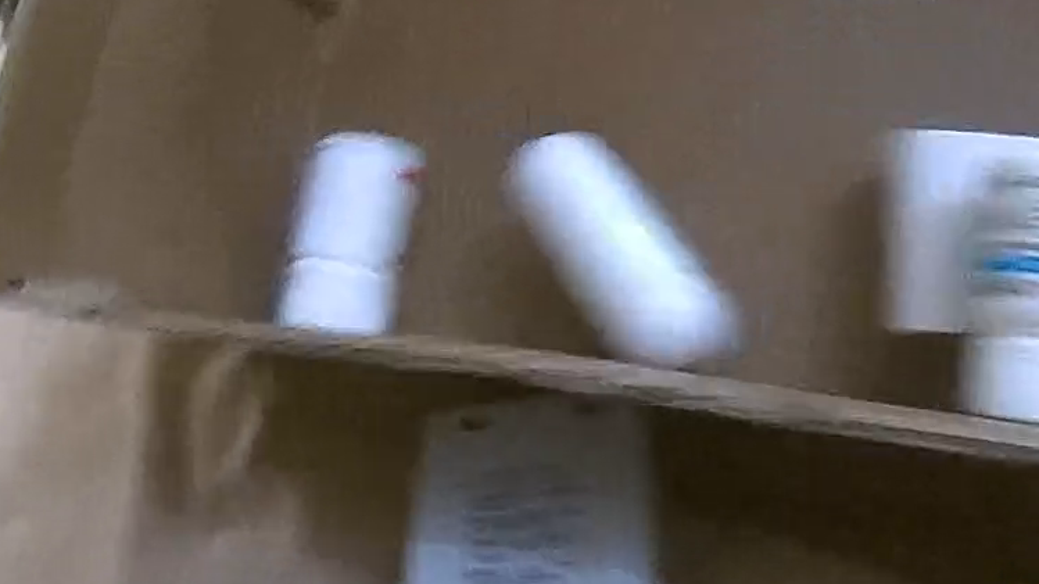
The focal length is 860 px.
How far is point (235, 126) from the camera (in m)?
0.188
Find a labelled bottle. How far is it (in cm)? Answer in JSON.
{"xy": [1036, 283], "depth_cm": 12.5}
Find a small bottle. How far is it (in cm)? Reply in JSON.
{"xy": [347, 248], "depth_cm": 18.7}
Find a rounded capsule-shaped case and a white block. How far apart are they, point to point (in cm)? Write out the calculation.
Rounded capsule-shaped case: at (624, 248), depth ~ 15.5 cm
White block: at (925, 228), depth ~ 15.3 cm
Gap in the image plane ~ 5.9 cm
Depth gap = 15.5 - 15.3 = 0.2 cm
Straight-line distance = sqrt(gap in the image plane**2 + depth gap**2) = sqrt(5.9**2 + 0.2**2) = 5.9 cm
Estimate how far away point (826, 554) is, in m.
0.165
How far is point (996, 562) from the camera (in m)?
0.157
